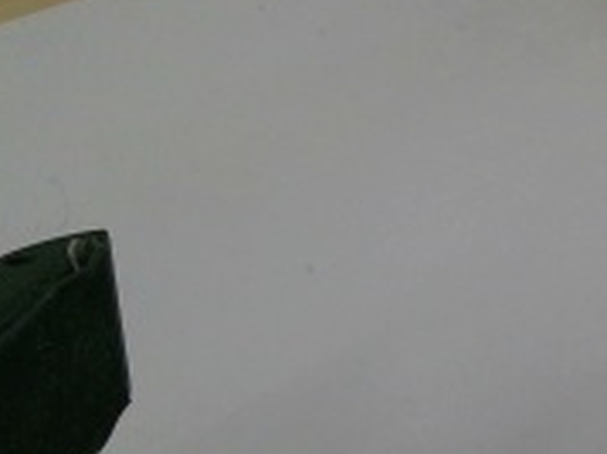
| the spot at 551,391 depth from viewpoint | 6.7 inches |
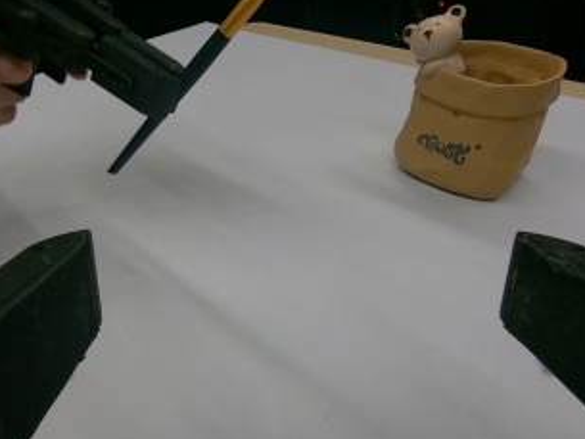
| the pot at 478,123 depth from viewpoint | 9.5 inches |
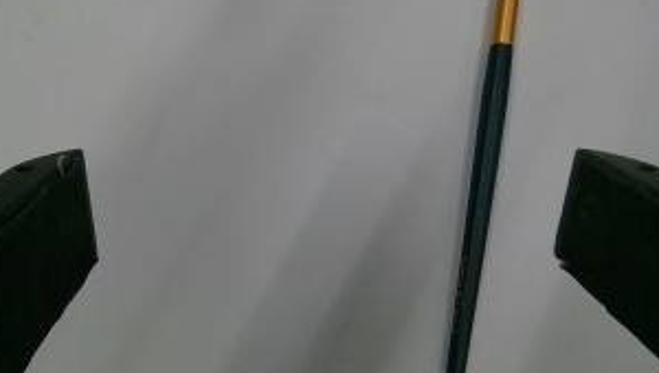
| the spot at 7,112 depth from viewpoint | 6.7 inches |
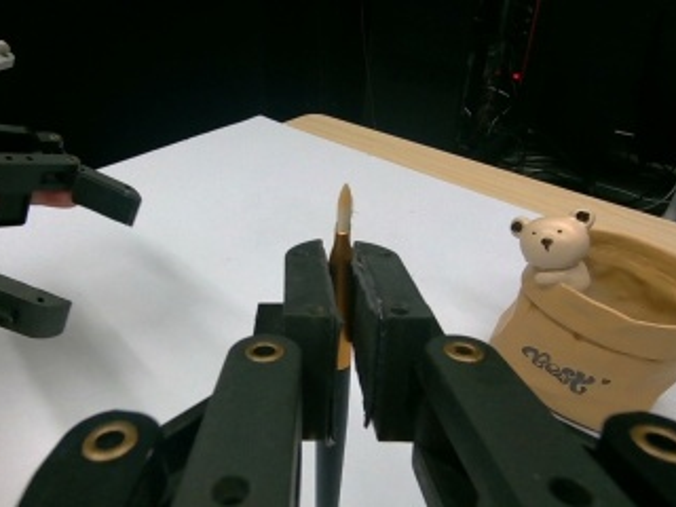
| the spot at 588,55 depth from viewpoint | 69.3 inches |
